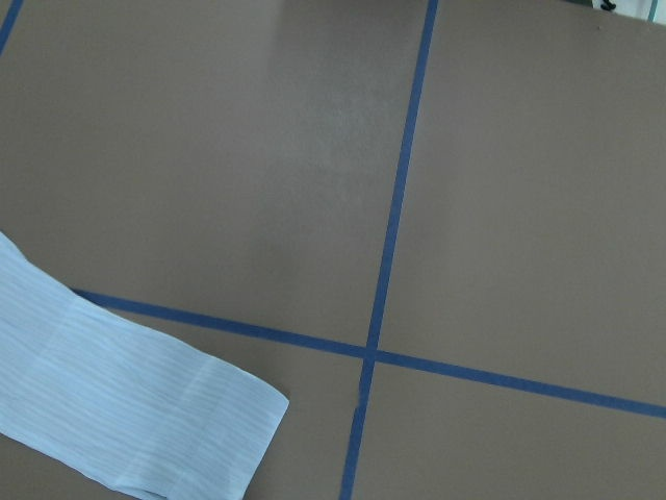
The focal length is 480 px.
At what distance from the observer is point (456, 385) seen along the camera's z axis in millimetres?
412

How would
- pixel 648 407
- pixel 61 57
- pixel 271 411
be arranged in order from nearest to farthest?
1. pixel 271 411
2. pixel 648 407
3. pixel 61 57

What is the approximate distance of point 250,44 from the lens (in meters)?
0.471

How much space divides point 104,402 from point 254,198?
0.209 m

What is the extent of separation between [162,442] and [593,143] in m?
0.477

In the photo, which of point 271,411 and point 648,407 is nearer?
point 271,411

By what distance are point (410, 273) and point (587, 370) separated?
0.579 ft

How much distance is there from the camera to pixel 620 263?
1.466 feet

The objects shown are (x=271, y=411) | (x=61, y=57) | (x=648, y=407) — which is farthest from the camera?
(x=61, y=57)

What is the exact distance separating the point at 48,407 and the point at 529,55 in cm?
54.7

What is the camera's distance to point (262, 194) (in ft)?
1.437

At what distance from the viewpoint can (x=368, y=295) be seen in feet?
1.390

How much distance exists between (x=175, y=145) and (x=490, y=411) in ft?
1.199

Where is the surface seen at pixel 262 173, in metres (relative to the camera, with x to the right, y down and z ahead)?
(-0.066, -0.069, 0.443)

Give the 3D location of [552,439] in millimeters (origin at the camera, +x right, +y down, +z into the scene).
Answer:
(185, 162, 408)

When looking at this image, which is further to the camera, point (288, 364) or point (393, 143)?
point (393, 143)

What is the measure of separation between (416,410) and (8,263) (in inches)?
14.47

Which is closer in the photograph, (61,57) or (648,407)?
(648,407)

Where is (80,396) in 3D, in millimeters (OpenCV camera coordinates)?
(-205, 119, 388)

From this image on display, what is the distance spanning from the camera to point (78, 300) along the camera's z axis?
0.405m

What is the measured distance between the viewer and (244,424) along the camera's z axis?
15.35 inches

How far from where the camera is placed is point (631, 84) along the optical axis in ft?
1.613

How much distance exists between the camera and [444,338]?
0.420 metres
